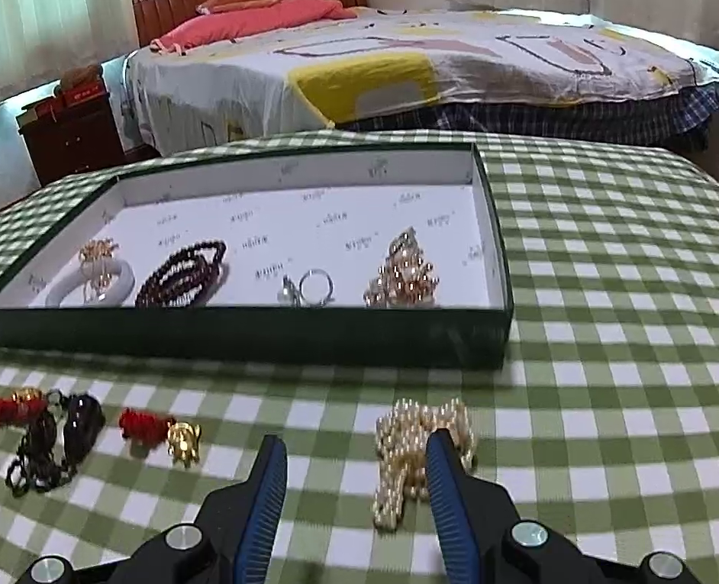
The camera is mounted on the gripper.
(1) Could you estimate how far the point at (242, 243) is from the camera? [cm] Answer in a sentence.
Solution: From the lens, the point at (242, 243) is about 31.9 centimeters away.
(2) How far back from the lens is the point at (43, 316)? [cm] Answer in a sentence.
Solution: Measured from the camera, the point at (43, 316) is 22.2 centimeters away.
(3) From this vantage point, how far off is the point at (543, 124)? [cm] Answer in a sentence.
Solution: The estimated depth of the point at (543, 124) from the camera is 78.1 centimeters.
